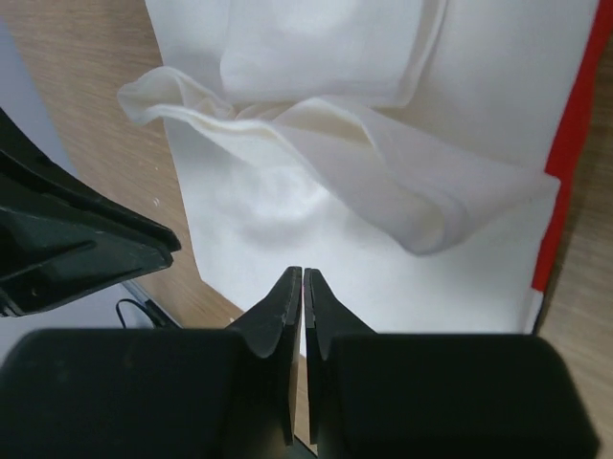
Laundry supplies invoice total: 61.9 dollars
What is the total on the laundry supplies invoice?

61.9 dollars

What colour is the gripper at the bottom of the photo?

The gripper at the bottom is black.

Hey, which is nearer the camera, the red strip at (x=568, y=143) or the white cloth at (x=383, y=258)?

red strip

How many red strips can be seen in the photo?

Just one.

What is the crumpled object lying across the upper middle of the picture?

It looks like a piece of cloth.

